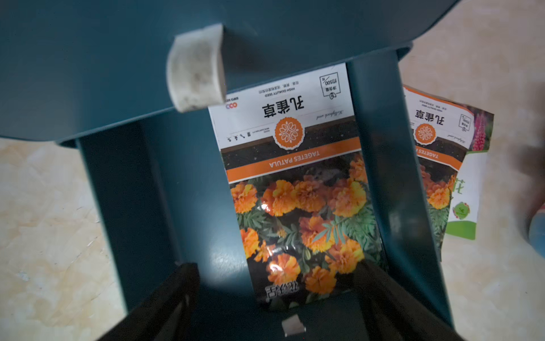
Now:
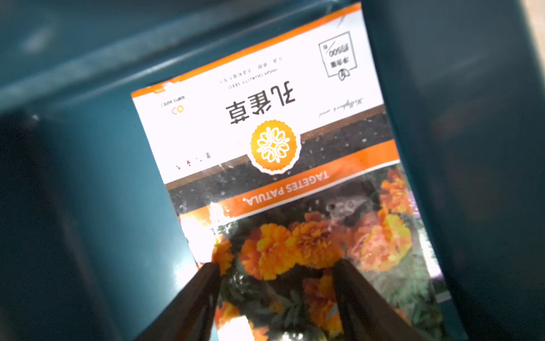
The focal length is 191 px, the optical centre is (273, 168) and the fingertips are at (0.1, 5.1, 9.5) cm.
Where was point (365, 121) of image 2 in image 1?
[343, 124]
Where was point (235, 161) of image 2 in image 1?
[265, 139]
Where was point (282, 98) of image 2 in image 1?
[296, 105]
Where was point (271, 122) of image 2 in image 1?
[288, 118]
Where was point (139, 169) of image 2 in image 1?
[203, 139]
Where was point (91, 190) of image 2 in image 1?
[168, 141]
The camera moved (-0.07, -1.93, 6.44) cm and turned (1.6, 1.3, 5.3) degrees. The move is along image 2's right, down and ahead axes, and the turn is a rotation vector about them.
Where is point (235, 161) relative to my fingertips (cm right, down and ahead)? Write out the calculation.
Match in image 1: (265, 139)
Lens distortion: small, but non-square pixels can throw off triangulation
Depth ~ 9.3 cm
Right of the camera = (x - centre x) * depth / focal length = (235 - 273) * 9.3 / 191 = -1.9 cm
Down from the camera = (y - centre y) * depth / focal length = (161 - 168) * 9.3 / 191 = -0.3 cm
Offset = (right, down, depth) - fingertips = (-1.9, -0.3, 9.3) - (0.1, 5.1, 9.5) = (-2.0, -5.4, -0.2) cm
Between the fingers? no
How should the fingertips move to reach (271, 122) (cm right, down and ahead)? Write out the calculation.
Match in image 1: (288, 118)
Lens distortion: small
With the camera's turn undone = (288, 118) rotated by (-1.6, -1.3, -5.3) degrees = (279, 123)
Parallax in x = 279 - 271 = 8 px, too small to triangulate
Depth ~ 9.2 cm
Right of the camera ~ -0.1 cm
Down from the camera ~ -2.0 cm
Offset = (right, down, depth) - fingertips = (-0.1, -2.0, 9.2) - (0.1, 5.1, 9.5) = (-0.2, -7.1, -0.3) cm
Between the fingers? no
